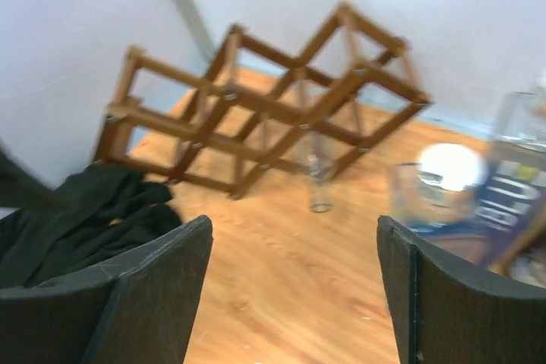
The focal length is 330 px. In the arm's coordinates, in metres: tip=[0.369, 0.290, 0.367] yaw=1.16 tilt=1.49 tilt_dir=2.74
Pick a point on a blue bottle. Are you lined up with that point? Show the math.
Blue bottle: at (512, 202)
Going straight down, the gripper lands at: (348, 348)
Error right in the image ≈ 0.161 m
Error up in the image ≈ 0.076 m
Image right, in the arm's axes = (cos(yaw), sin(yaw)) = (cos(1.16), sin(1.16)) = (0.399, 0.917)
Image up, in the arm's axes = (-sin(yaw), cos(yaw)) = (-0.917, 0.399)
Move = error right × image right + error up × image up = 0.161 × (0.399, 0.917) + 0.076 × (-0.917, 0.399) = (-0.005, 0.178) m
Goal = tip + move = (0.369, 0.290) + (-0.005, 0.178) = (0.364, 0.468) m
Distance to move = √((-0.005)² + 0.178²) = 0.178 m
Lined up (within 0.02 m)? 0.178 ≥ 0.02, so no
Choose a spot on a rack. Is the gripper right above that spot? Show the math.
Rack: at (270, 114)
Going straight down, the gripper lands at: (348, 348)
Error right in the image ≈ -0.064 m
Error up in the image ≈ 0.235 m
Image right, in the arm's axes = (cos(yaw), sin(yaw)) = (cos(1.16), sin(1.16)) = (0.399, 0.917)
Image up, in the arm's axes = (-sin(yaw), cos(yaw)) = (-0.917, 0.399)
Move = error right × image right + error up × image up = -0.064 × (0.399, 0.917) + 0.235 × (-0.917, 0.399) = (-0.241, 0.035) m
Goal = tip + move = (0.369, 0.290) + (-0.241, 0.035) = (0.128, 0.325) m
Distance to move = √((-0.241)² + 0.035²) = 0.244 m
Lined up (within 0.02 m)? 0.244 ≥ 0.02, so no
